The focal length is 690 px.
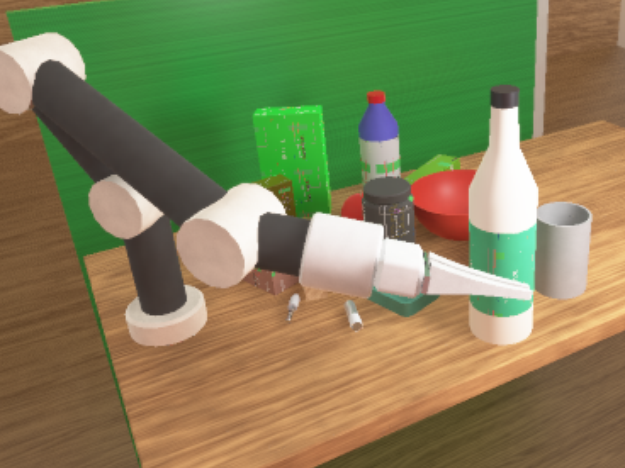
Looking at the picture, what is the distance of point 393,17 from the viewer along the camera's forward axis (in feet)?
4.655

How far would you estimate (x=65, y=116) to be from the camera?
2.482 ft

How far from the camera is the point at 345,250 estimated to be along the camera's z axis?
633 millimetres

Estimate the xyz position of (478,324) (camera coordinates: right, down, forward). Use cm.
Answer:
(19.7, 10.8, 81.1)

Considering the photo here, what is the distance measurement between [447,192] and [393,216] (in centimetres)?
19.3

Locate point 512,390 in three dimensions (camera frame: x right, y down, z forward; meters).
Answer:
(0.532, 0.420, 1.814)

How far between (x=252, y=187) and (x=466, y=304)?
0.354 meters

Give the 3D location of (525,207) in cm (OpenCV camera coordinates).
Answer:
(22.9, -2.8, 72.2)

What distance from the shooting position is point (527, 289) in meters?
0.648

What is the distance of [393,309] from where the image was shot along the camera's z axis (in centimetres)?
88.8

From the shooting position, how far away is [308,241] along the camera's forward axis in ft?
2.088

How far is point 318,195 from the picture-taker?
113.4cm

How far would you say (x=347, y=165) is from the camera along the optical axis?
4.990 ft

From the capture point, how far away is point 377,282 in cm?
62.9

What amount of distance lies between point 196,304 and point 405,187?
31.8 cm
